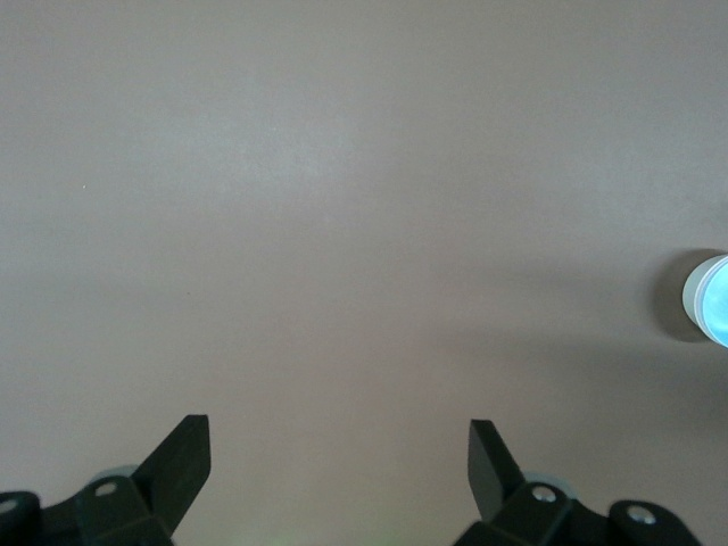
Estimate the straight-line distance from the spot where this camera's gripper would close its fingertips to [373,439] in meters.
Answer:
0.494

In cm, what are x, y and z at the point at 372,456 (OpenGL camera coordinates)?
(0.7, -25.7, -63.2)

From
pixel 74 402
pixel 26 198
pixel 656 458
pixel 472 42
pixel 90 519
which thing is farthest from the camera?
pixel 74 402

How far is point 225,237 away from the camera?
60.6 centimetres

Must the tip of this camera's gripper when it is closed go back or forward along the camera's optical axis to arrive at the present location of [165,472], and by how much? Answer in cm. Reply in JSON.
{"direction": "back", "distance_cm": 4.5}

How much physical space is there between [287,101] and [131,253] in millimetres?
307

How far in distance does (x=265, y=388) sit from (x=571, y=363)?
1.387ft

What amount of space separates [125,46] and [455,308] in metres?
0.559

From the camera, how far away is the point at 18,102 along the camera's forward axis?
60.5 centimetres

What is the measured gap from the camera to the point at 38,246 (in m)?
0.637

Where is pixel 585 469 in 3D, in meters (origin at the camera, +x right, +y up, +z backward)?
(0.299, -0.262, -0.600)

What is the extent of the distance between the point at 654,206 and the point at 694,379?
0.233 metres

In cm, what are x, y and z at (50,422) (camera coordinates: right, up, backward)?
(-49.4, -22.6, -68.1)

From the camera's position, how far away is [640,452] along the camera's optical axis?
58.8 centimetres

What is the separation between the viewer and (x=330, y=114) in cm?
56.5

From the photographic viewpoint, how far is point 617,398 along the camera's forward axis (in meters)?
0.582

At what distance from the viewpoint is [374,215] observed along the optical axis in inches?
22.79

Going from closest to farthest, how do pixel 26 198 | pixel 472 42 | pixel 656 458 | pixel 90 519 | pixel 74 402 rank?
pixel 90 519 → pixel 472 42 → pixel 656 458 → pixel 26 198 → pixel 74 402

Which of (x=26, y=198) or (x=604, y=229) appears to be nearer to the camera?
(x=604, y=229)

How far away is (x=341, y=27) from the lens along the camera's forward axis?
1.793ft

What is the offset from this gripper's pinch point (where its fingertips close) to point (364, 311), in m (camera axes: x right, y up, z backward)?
(0.006, 0.017, -0.436)

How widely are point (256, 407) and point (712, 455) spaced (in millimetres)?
622

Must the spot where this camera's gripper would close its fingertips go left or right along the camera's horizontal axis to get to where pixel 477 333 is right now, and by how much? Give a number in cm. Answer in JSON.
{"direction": "right", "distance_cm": 15.7}

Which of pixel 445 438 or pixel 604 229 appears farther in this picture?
pixel 445 438

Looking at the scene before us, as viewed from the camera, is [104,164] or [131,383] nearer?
[104,164]

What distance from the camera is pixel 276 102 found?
0.570 m

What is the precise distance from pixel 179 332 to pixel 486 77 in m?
0.538
